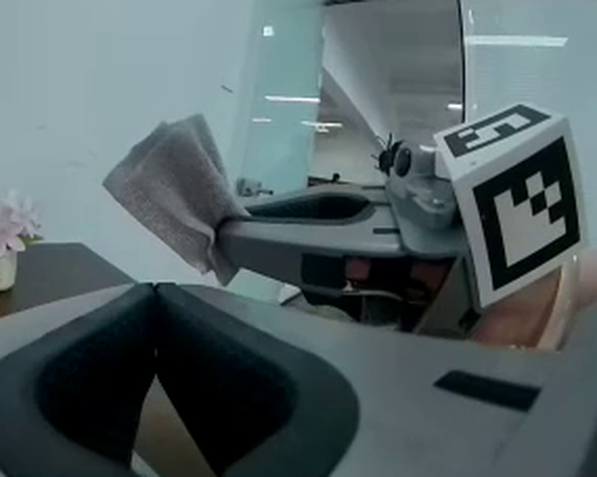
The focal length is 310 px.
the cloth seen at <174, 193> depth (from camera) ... 164 mm
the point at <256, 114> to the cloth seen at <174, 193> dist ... 1423 mm
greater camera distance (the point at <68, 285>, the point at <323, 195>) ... The point at <68, 285>
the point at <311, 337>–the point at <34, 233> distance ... 553 mm
